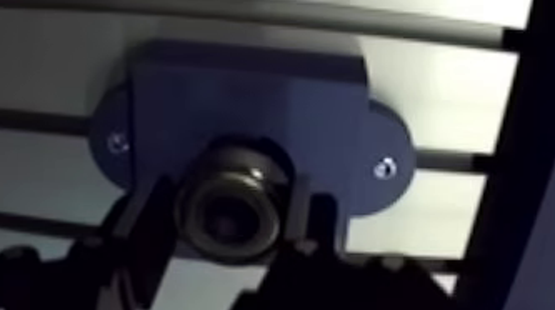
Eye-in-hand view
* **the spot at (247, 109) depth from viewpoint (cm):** 20.1
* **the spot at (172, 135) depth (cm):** 20.7
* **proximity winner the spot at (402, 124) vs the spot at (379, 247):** spot at (402, 124)
